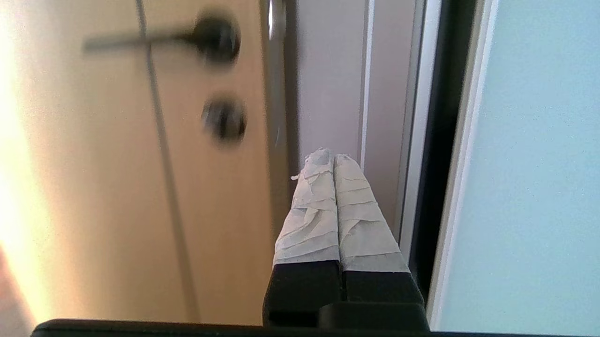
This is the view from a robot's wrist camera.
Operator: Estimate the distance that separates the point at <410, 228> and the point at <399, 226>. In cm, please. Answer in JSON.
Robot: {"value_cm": 1.5}
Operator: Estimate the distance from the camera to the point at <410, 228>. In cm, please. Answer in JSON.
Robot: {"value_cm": 41.3}
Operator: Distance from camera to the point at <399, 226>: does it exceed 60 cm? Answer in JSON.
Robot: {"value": false}
